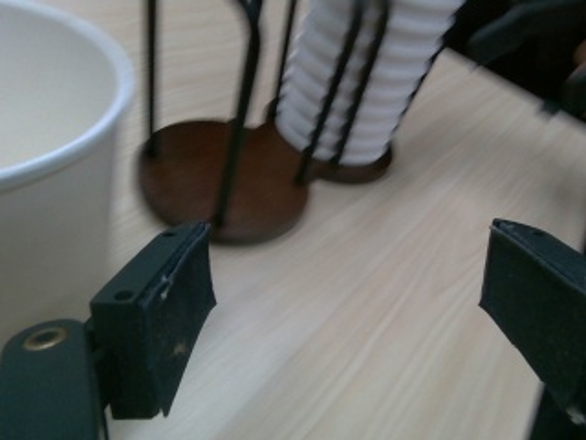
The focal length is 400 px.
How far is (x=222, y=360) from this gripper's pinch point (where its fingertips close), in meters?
0.10

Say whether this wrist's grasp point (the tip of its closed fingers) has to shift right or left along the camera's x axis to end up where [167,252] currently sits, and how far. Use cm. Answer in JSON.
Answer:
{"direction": "left", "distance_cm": 4.1}

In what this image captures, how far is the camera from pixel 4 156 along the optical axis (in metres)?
0.15

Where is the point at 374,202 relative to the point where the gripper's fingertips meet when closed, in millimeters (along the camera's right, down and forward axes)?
(44, -20, 168)

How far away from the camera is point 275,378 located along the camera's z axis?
0.587 feet

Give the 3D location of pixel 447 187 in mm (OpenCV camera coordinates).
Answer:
(127, -26, 319)

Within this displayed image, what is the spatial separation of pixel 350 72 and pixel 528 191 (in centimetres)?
22.2

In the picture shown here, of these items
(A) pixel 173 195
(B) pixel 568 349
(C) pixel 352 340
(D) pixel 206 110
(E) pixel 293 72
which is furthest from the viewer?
(D) pixel 206 110

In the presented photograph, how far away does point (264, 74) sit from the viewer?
365mm

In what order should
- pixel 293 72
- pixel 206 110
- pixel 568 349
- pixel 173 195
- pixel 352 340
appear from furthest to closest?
1. pixel 206 110
2. pixel 293 72
3. pixel 173 195
4. pixel 352 340
5. pixel 568 349

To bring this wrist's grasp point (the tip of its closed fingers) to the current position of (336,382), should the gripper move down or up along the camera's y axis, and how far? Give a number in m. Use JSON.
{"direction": "down", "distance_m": 0.068}

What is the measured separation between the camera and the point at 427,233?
0.27m

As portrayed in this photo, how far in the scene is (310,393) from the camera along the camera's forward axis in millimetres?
178

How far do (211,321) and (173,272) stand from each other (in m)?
0.12

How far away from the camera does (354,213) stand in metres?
0.27

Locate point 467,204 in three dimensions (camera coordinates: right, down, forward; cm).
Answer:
(14.0, -1.2, 31.1)

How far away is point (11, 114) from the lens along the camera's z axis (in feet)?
0.47

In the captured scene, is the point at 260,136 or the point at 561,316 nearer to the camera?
the point at 561,316

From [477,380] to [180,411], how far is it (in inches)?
5.83

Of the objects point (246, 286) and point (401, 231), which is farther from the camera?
point (401, 231)

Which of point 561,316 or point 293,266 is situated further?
point 293,266

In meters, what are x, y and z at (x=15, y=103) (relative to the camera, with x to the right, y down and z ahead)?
(-0.096, -0.040, 0.141)

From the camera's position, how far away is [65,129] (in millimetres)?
140

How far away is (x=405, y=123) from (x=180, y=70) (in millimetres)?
208

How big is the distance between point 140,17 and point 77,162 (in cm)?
35.3

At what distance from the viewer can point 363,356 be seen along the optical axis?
19.7 centimetres

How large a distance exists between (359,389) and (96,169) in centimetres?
14.7
